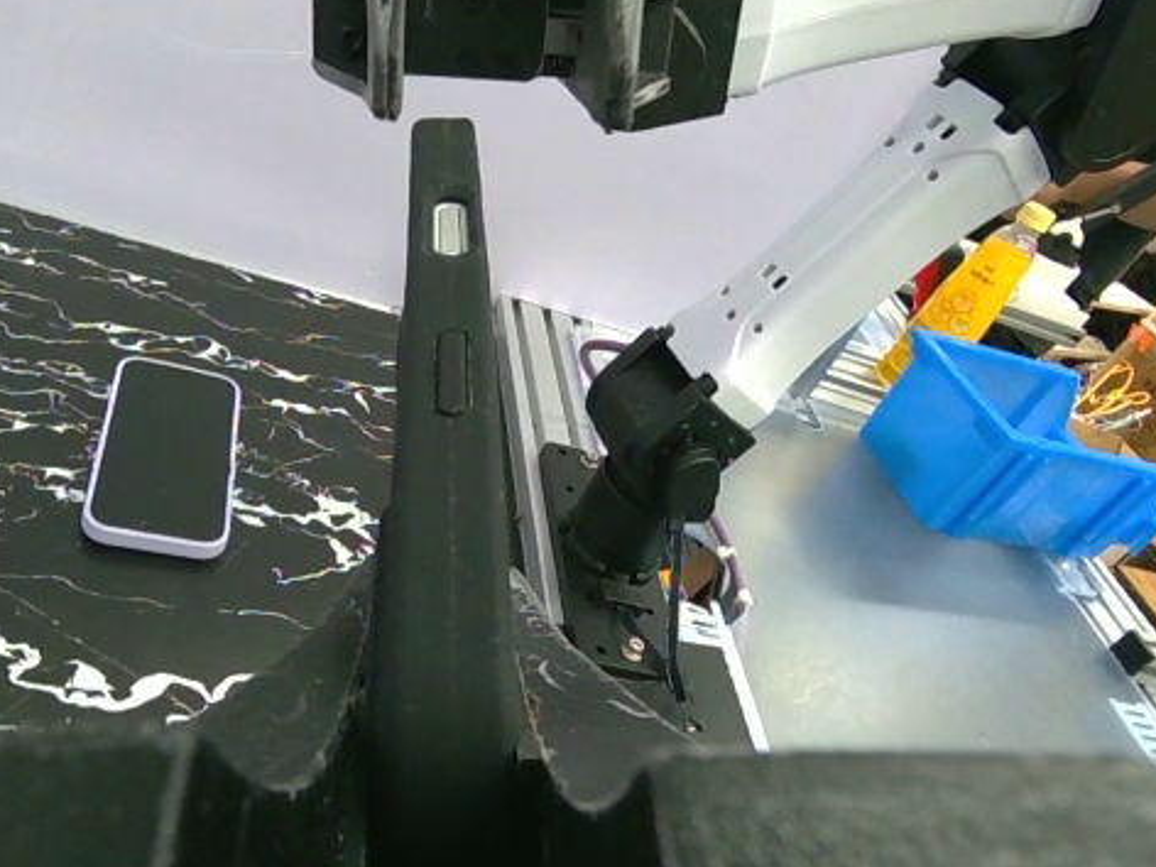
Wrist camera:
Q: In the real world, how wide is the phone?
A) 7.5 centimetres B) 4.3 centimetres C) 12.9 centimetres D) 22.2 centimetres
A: A
